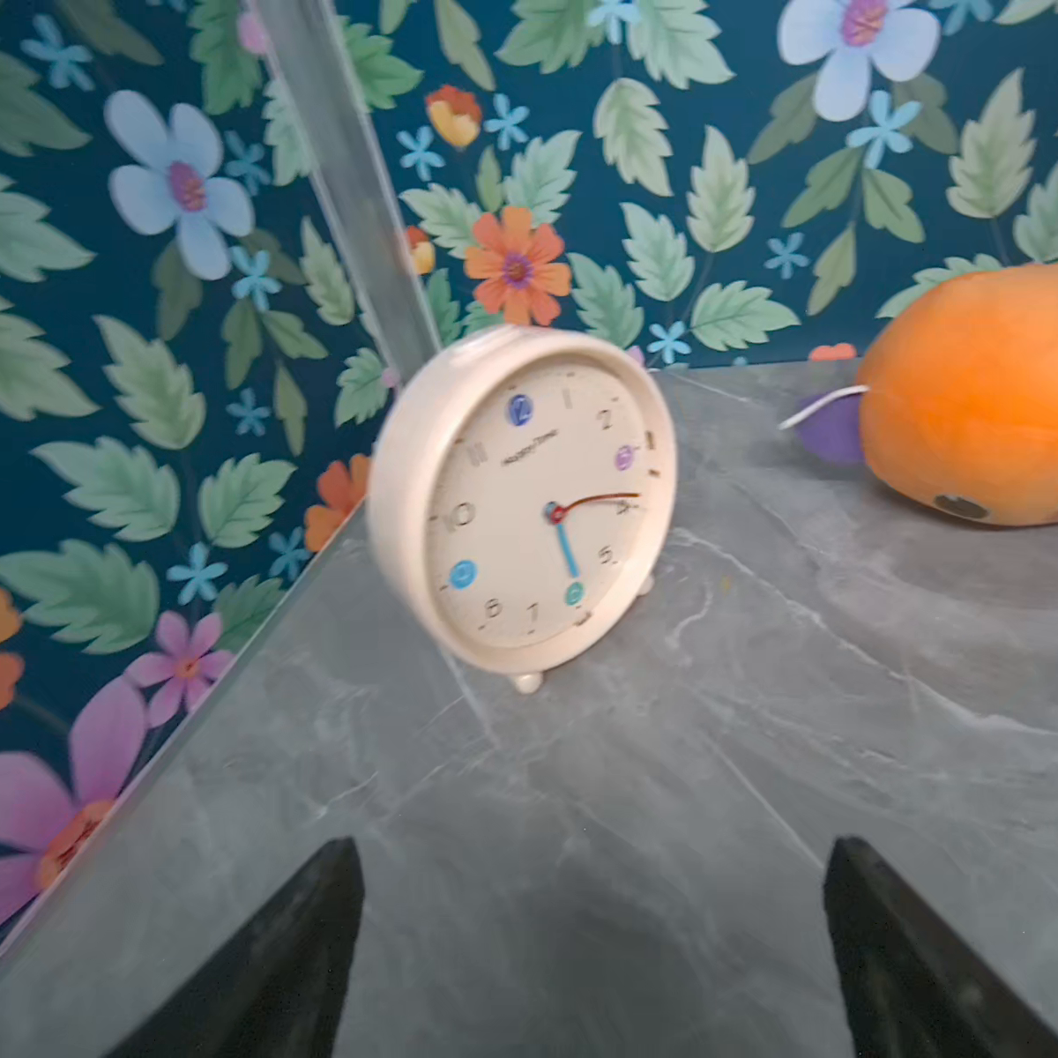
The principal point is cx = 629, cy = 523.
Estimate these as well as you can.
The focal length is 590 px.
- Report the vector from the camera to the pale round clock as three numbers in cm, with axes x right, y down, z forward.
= [-2.8, -1.8, 21.6]
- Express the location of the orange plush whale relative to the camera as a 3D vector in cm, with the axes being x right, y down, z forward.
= [15.7, -4.4, 20.9]
